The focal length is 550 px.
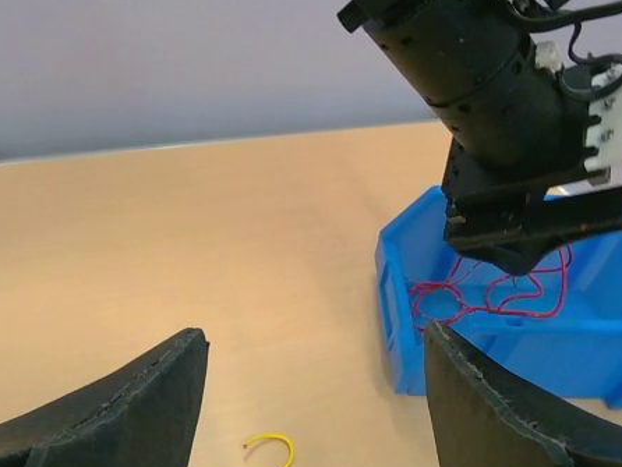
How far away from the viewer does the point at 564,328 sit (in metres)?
0.360

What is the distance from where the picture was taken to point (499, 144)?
269 millimetres

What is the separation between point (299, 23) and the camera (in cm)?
66.3

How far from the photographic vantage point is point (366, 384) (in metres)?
0.445

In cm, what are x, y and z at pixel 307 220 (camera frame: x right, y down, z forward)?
(-0.3, -1.3, 58.5)

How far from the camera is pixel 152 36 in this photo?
618mm

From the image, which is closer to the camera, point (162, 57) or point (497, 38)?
point (497, 38)

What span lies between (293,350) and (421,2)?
1.029 ft

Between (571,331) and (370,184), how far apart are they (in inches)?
12.77

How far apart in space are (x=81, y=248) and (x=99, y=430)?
1.573 ft

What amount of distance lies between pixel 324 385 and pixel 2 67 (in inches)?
18.38

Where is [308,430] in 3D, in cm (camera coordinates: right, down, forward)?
(-0.2, 14.9, 40.9)

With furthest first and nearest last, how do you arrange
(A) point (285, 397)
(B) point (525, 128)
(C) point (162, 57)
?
(C) point (162, 57), (A) point (285, 397), (B) point (525, 128)

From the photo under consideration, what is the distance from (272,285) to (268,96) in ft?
0.977

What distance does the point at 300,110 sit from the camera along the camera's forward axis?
74.3 centimetres

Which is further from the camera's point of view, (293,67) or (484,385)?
(293,67)

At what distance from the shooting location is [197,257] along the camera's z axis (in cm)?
53.1

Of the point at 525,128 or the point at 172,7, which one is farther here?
the point at 172,7

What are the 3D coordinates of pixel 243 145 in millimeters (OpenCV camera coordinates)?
(-81, -105, 675)

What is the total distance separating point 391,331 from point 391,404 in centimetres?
6.0

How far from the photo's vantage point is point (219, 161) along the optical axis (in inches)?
25.43

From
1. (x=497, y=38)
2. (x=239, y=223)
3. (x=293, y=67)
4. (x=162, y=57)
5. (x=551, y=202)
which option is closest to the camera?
(x=497, y=38)

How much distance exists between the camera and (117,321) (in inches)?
18.36
